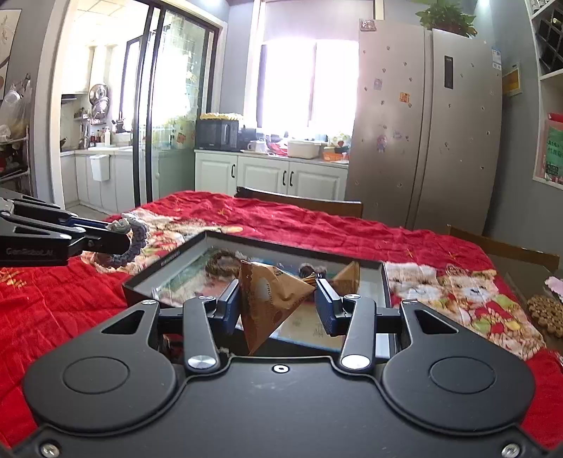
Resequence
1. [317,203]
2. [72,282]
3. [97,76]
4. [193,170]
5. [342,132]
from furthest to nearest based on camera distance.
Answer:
[97,76] → [193,170] → [342,132] → [317,203] → [72,282]

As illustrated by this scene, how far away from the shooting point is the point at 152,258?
413 millimetres

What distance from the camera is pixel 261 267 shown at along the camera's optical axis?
12.5 centimetres

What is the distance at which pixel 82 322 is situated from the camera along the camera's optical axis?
24.5cm

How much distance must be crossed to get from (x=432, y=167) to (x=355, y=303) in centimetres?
148.4

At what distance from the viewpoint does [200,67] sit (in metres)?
2.187

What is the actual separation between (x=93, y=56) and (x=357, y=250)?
447.4 cm

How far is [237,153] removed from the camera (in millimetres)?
2082

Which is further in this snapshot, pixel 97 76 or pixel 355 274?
pixel 97 76

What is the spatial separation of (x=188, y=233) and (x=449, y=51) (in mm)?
1613

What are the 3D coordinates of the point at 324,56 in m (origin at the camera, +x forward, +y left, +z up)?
(2.026, -0.409, 1.505)

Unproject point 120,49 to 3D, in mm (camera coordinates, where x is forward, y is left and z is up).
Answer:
(2801, 2451, 2641)

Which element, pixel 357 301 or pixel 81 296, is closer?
pixel 357 301

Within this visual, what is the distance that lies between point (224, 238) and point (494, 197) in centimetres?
161.9

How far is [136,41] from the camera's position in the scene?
2.696m

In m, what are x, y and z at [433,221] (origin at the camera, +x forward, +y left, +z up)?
(1.346, -0.897, 0.003)

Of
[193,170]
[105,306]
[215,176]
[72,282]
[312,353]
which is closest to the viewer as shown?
[312,353]

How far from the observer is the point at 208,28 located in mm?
2059

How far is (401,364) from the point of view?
0.051 m

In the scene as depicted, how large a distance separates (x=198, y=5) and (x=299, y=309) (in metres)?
2.603

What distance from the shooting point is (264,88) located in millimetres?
2338

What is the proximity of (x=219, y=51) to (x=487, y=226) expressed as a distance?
2.758 meters

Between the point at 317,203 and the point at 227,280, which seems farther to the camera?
the point at 317,203
